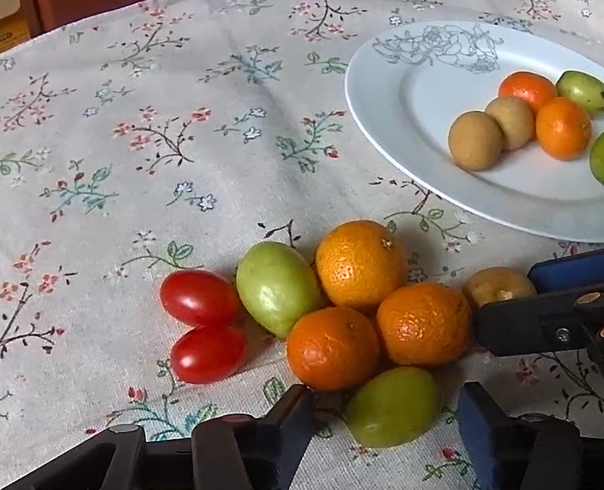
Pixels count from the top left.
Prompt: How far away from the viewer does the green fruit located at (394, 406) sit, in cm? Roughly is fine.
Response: roughly 15 cm

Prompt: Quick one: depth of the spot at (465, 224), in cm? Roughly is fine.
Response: roughly 22 cm

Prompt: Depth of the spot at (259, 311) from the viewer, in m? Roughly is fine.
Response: roughly 0.18 m

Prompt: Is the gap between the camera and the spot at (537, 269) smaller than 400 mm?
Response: yes

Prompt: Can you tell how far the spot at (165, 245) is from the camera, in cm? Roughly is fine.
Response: roughly 22 cm

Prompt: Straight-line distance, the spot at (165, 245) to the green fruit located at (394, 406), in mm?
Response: roughly 119 mm

